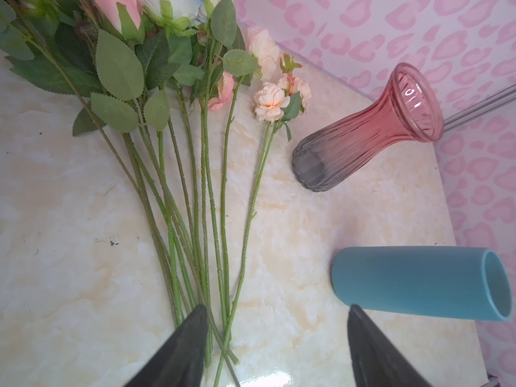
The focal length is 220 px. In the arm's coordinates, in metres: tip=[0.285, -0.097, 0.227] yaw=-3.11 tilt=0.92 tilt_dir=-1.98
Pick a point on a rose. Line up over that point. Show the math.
Rose: pixel (272, 98)
Going straight down, the gripper lands at: (189, 291)
Error right in the picture: about 0.094 m
Error up in the picture: about 0.283 m
Picture right, in the arm's axes = (cos(yaw), sin(yaw)) = (cos(-3.11), sin(-3.11)) = (-1.000, -0.032)
Picture up, in the arm's axes = (-sin(yaw), cos(yaw)) = (0.032, -1.000)
Move = error right * picture right + error up * picture up = 0.094 * (-1.000, -0.032) + 0.283 * (0.032, -1.000) = (-0.085, -0.286) m
New position = tip + move = (0.285, -0.097) + (-0.085, -0.286) = (0.200, -0.383) m
Distance to move = sqrt((-0.085)^2 + (-0.286)^2) = 0.298 m
Lined up already (within 0.02 m)? 0.298 >= 0.02, so no
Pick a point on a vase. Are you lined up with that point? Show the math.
Vase: pixel (405, 116)
Going straight down, the gripper lands at: (189, 291)
Error right in the picture: about 0.171 m
Error up in the picture: about 0.169 m
Picture right, in the arm's axes = (cos(yaw), sin(yaw)) = (cos(-3.11), sin(-3.11)) = (-1.000, -0.032)
Picture up, in the arm's axes = (-sin(yaw), cos(yaw)) = (0.032, -1.000)
Move = error right * picture right + error up * picture up = 0.171 * (-1.000, -0.032) + 0.169 * (0.032, -1.000) = (-0.166, -0.174) m
New position = tip + move = (0.285, -0.097) + (-0.166, -0.174) = (0.119, -0.271) m
Distance to move = sqrt((-0.166)^2 + (-0.174)^2) = 0.240 m
Lined up (within 0.02 m)? 0.240 >= 0.02, so no
